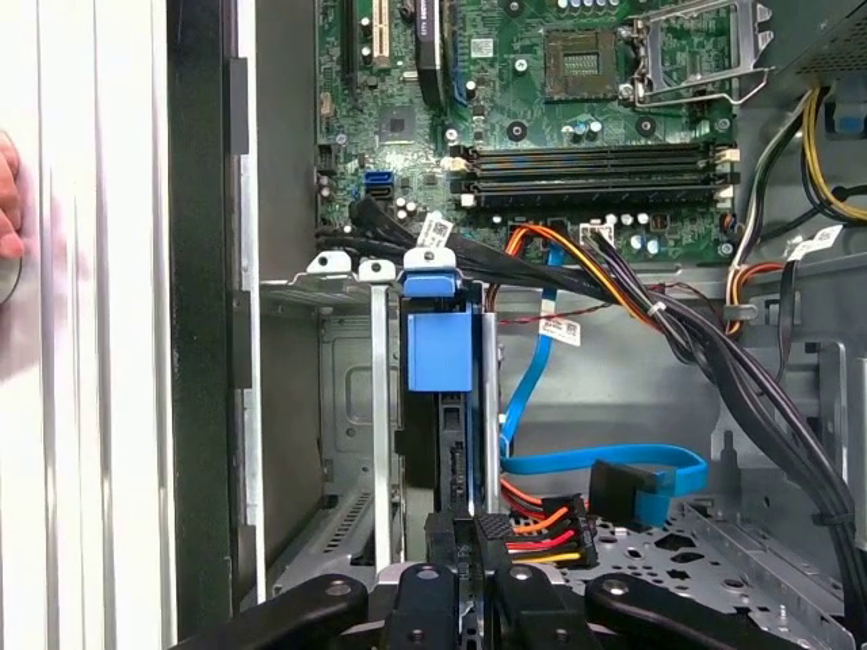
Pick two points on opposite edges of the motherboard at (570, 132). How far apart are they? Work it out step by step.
True size ~ 24.4 cm
Edges: (319, 132), (734, 132)
Size in pixels = 734 - 319 = 415 px
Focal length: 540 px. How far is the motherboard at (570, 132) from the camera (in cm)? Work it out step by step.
Depth = focal length * true size / size in pixels = 540 * 24.4 / 415 = 31.7 cm
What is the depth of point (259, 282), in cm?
17.6
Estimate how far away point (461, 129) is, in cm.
32.0
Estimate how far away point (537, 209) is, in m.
0.312
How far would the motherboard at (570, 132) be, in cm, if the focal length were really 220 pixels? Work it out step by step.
Depth = focal length * true size / size in pixels = 220 * 24.4 / 415 = 12.9 cm
